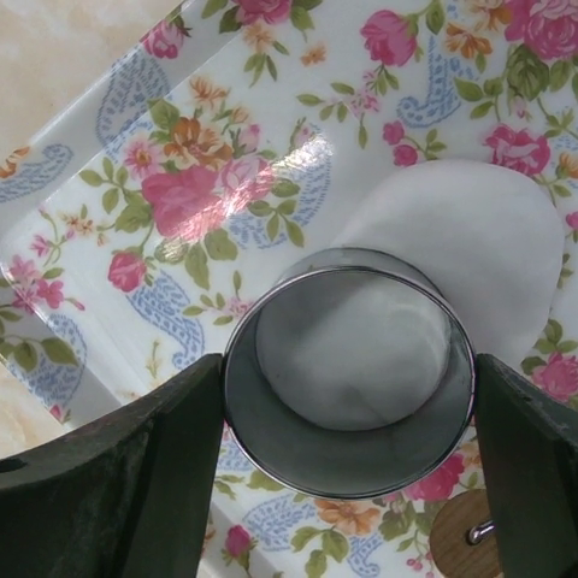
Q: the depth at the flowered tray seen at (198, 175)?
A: Roughly 16.1cm
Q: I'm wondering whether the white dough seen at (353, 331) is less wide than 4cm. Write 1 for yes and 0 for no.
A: 0
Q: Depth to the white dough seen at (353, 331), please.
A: Roughly 15.6cm
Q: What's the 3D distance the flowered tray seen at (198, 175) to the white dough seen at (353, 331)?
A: Roughly 6.8cm
